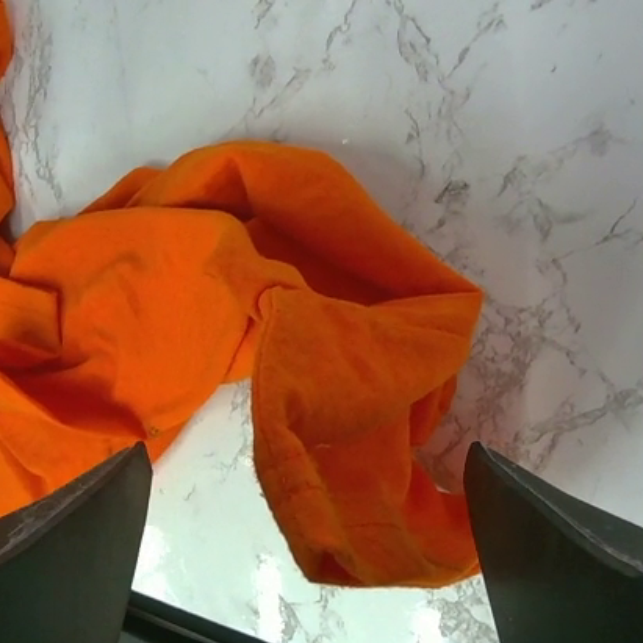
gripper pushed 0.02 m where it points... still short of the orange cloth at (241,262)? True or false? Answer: true
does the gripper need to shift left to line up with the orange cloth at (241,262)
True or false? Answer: true
